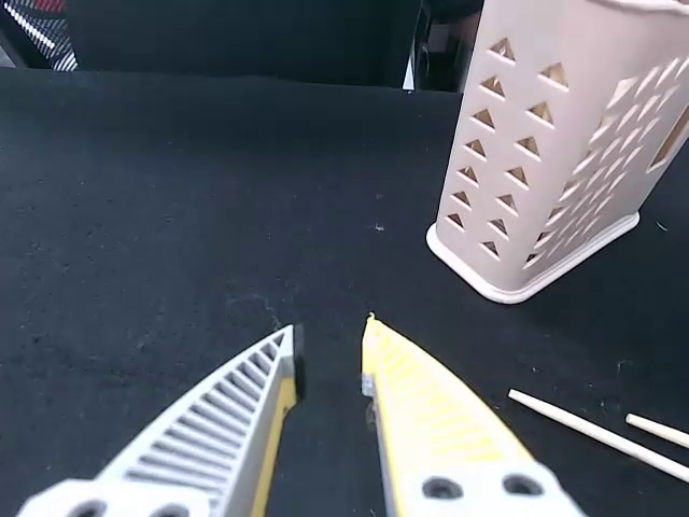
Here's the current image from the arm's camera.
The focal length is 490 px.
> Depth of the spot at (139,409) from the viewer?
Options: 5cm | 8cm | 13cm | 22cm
22cm
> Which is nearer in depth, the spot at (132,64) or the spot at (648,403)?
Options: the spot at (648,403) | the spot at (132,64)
the spot at (648,403)
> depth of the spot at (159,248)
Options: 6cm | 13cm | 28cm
28cm
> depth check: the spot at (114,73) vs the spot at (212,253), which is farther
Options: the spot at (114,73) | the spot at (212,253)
the spot at (114,73)
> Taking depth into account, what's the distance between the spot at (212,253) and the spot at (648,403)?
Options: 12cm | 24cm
24cm
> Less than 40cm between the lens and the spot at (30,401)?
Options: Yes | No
Yes
